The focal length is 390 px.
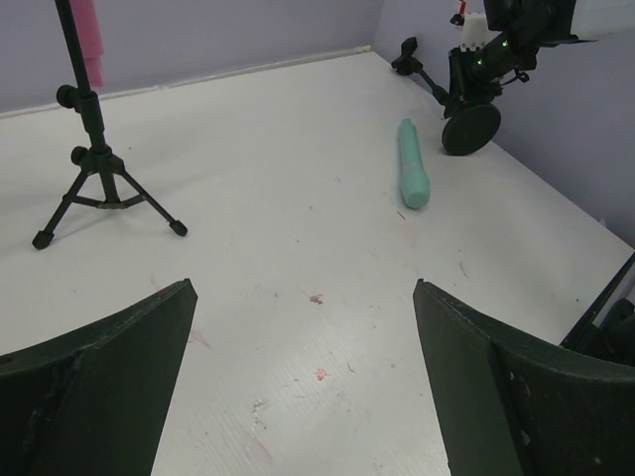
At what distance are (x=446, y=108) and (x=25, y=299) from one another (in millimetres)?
709

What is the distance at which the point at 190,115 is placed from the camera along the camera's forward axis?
25.32 inches

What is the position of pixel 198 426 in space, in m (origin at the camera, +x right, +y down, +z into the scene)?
(-0.114, 0.174, 0.363)

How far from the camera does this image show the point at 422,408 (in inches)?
16.63

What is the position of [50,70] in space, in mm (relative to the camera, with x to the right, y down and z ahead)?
(-395, -251, 562)

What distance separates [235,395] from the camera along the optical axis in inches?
15.28

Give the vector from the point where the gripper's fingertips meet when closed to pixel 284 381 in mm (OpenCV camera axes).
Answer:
(-31, 127, 258)

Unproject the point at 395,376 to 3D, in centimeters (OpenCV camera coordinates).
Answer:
(8.5, 15.1, 43.9)

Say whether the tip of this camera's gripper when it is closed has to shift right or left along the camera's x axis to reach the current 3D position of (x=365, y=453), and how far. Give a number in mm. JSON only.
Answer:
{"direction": "right", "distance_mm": 51}

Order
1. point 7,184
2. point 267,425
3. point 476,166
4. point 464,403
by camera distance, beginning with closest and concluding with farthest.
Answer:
point 464,403
point 267,425
point 7,184
point 476,166

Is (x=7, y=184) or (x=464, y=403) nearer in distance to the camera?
(x=464, y=403)

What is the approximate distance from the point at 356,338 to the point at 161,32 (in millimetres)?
571

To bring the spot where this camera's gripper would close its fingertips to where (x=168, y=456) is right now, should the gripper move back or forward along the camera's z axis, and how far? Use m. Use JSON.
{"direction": "forward", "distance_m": 0.194}

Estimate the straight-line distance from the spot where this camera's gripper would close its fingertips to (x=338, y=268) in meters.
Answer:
0.368

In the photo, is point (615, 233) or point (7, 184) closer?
point (7, 184)

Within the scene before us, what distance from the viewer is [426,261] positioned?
1.828 ft

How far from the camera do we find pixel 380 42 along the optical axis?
3.156 feet

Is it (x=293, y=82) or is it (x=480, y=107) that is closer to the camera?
(x=480, y=107)

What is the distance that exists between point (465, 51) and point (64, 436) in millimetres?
733

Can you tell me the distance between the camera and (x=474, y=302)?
20.88 inches

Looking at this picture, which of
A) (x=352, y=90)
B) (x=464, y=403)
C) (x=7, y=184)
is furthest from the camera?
(x=352, y=90)

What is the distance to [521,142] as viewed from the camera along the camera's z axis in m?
0.808

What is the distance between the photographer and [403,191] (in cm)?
61.2

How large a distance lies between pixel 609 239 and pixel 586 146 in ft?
0.591

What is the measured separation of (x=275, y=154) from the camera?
630mm

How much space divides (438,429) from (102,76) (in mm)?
527

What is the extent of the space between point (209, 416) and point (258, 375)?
2.41 inches
